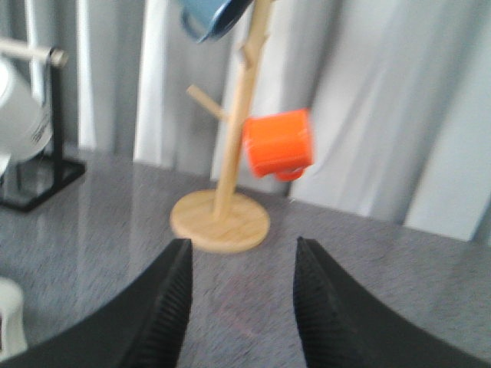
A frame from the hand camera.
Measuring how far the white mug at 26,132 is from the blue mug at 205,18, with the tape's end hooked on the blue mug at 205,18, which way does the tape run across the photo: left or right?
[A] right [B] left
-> [B]
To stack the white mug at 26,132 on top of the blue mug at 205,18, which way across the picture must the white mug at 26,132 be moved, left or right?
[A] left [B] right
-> [B]
